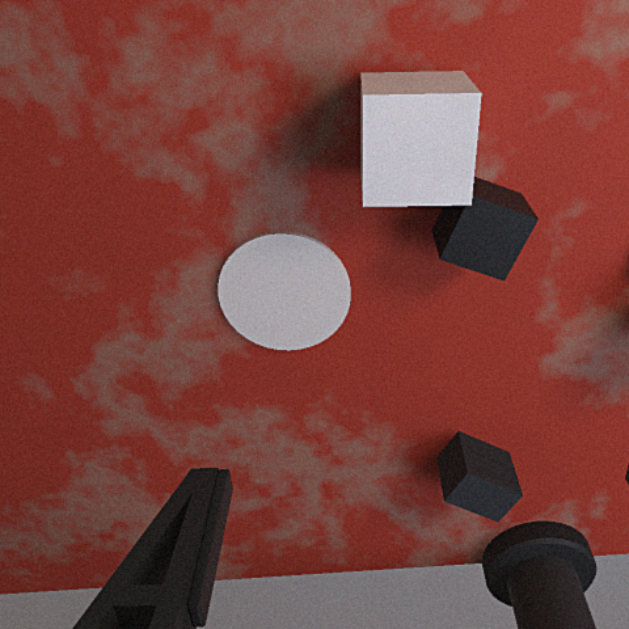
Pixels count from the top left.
how much left or right till im lined up with the block at [478, 477]
Round it.
=> 0.08 m to the right
Check the distance from my fingertips to the cube at [485, 229]. Round it.
=> about 0.26 m
Horizontal alignment with the coaster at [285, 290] requires moving which way, left or right?
=> left
Estimate the distance between the camera and the block at [478, 477]. Round it.
=> about 0.44 m
How much more forward travel do the fingers need to be level with the coaster? Round it.
=> about 0.28 m
Is the point at [611, 222] further left than the gripper is?
=> no
How far is it, along the gripper's heading, from the fingertips to the block at [418, 138]? Round it.
=> about 0.23 m
